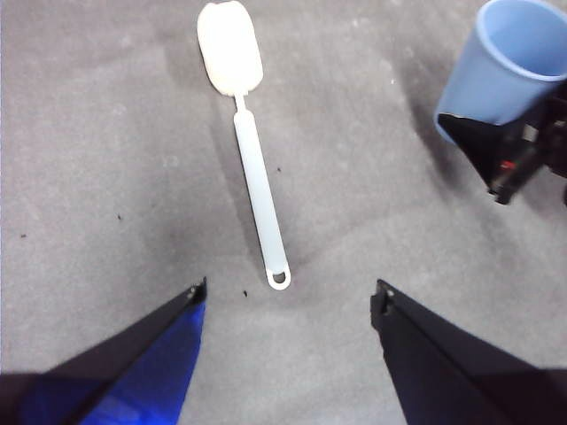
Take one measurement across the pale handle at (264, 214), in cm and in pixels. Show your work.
Physical span ≈ 16.6 cm
Edges: (242, 110), (281, 288)
Apparent span = √((281 − 242)² + (288 − 110)²) = 182 px
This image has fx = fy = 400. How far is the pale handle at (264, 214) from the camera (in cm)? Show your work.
Depth = focal length × physical span / apparent span = 400 × 16.6 / 182 = 36.5 cm
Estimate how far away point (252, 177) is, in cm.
35.3
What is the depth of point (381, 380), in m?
0.320
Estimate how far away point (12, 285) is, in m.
0.306
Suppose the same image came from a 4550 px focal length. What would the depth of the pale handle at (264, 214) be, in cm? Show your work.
Depth = focal length × physical span / apparent span = 4550 × 16.6 / 182 = 415.0 cm
